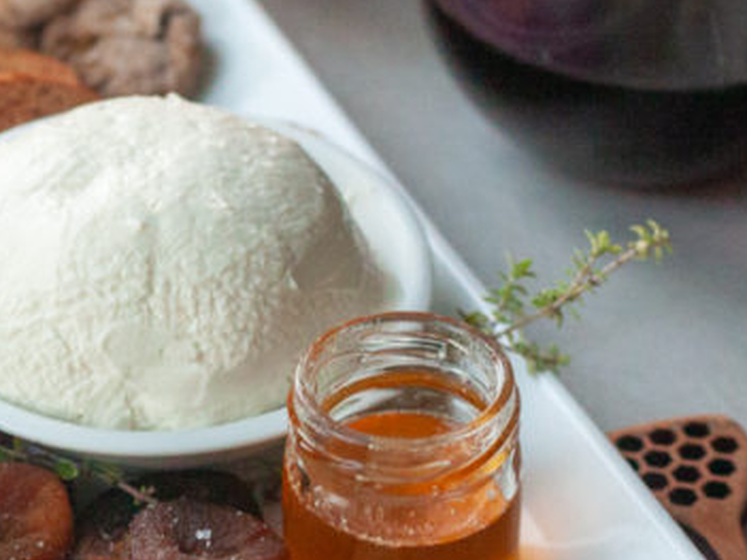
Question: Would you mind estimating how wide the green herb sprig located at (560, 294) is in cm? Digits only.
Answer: 2.3

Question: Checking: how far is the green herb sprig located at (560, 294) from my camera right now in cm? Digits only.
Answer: 59.4

